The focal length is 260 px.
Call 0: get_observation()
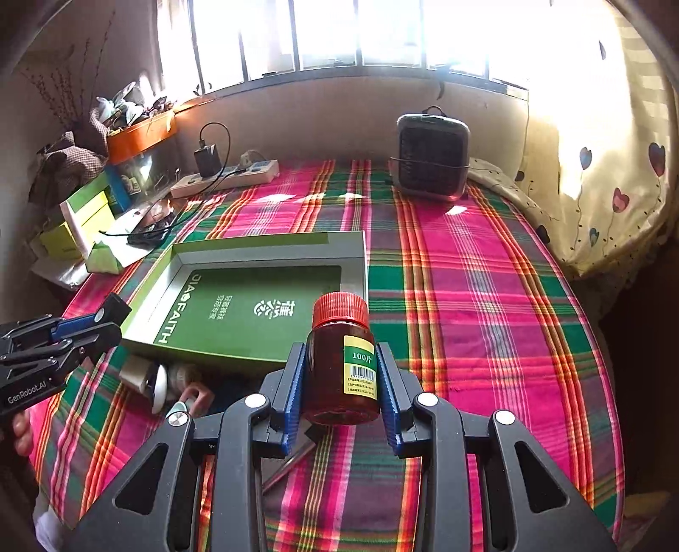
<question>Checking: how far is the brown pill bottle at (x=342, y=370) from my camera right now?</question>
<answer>Looks like 3.6in.</answer>
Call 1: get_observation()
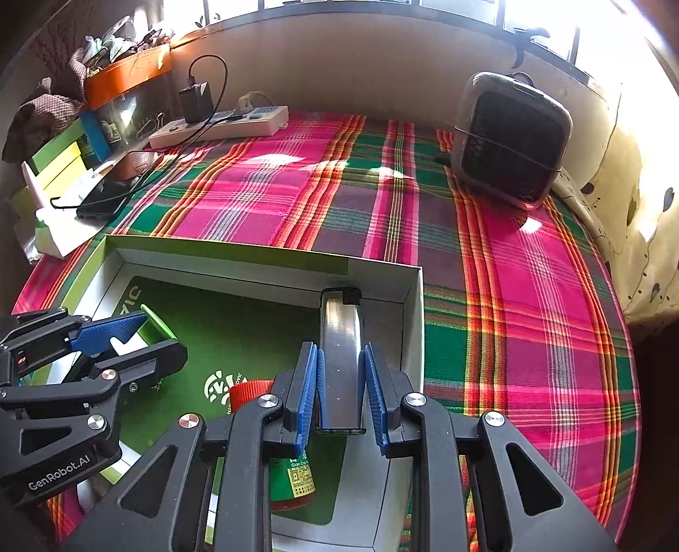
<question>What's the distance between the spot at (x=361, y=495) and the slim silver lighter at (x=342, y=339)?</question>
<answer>That's roughly 3.2in.</answer>
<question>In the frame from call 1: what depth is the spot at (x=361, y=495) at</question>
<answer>Maybe 3.8in.</answer>
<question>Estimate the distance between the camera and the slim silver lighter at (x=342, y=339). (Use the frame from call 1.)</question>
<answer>That's 5.1in.</answer>
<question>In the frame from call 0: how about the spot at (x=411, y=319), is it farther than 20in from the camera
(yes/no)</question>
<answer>no</answer>
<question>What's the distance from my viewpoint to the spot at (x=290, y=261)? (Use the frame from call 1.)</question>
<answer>Close to 5.6in.</answer>
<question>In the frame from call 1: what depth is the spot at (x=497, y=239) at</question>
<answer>Its depth is about 7.9in.</answer>
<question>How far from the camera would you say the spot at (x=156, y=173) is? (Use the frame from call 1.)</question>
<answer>10.9in, roughly.</answer>
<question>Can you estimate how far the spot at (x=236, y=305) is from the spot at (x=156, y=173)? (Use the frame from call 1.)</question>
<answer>Best guess: 11.1in.</answer>
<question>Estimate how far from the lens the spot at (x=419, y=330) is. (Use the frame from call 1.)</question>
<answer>Approximately 4.4in.</answer>
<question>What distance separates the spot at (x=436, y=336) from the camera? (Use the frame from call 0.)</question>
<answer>Somewhere near 8.3in.</answer>
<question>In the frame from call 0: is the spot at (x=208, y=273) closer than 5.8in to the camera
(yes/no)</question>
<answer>no</answer>
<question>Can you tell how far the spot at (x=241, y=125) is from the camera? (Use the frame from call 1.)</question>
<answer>Looks like 12.0in.</answer>
